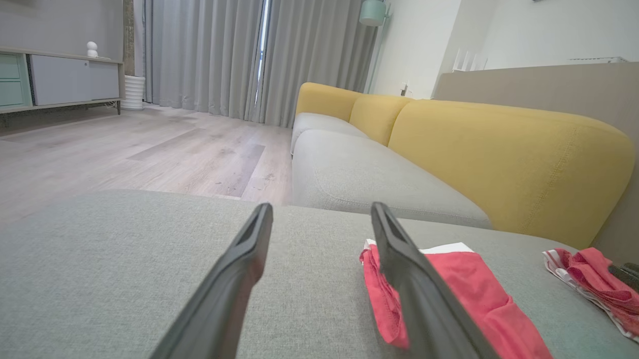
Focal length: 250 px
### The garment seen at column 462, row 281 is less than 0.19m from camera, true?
no

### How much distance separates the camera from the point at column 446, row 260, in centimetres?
I'd say 27.2cm.

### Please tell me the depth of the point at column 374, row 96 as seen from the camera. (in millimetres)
Approximately 2224mm.

